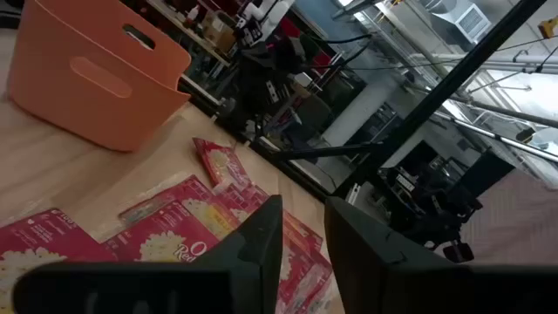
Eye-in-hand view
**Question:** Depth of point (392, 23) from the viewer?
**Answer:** About 165.8 in.

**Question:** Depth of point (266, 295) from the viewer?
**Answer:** About 2.7 in.

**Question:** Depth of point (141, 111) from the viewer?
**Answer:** About 13.1 in.

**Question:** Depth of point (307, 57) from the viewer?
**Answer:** About 25.4 in.

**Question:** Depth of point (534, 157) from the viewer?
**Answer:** About 158.8 in.

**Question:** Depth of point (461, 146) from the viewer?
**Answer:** About 192.7 in.

